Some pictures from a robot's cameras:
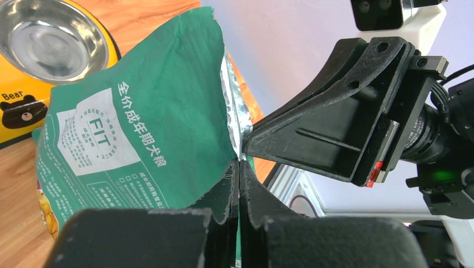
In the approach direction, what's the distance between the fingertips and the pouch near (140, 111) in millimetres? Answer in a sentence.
The pouch near (140, 111) lies ahead of the gripper tips, along the gripper axis, by 31 millimeters.
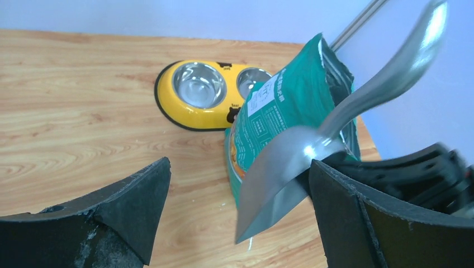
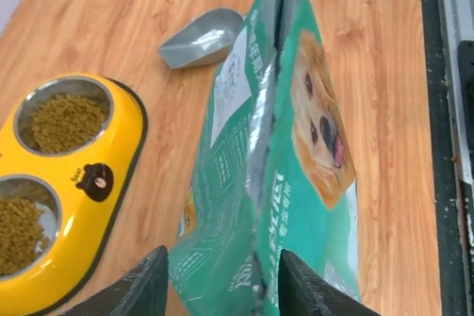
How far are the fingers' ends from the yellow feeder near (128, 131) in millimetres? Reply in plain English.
Distance from the fingertips to the yellow feeder near (128, 131): 447 millimeters.
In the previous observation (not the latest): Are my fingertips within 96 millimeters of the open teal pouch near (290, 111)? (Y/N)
N.
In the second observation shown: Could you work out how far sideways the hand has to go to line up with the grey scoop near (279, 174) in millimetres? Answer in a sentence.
Measured sideways from the fingers, the position of the grey scoop near (279, 174) is 29 millimeters to the right.
